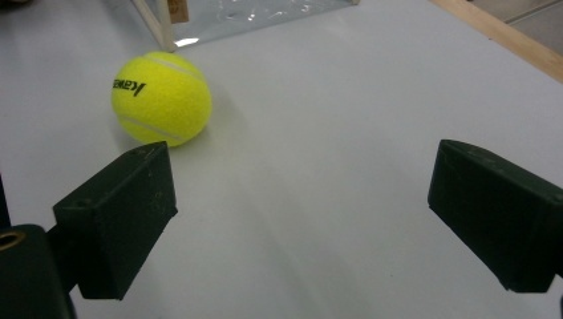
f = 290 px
Input: Check whether the yellow tennis ball measures more than 10 cm from side to side.
[a] Yes [b] No
Output: b
Input: what is distance of the yellow tennis ball to the camera
[a] 7 cm [b] 29 cm [c] 11 cm [d] 18 cm
Output: d
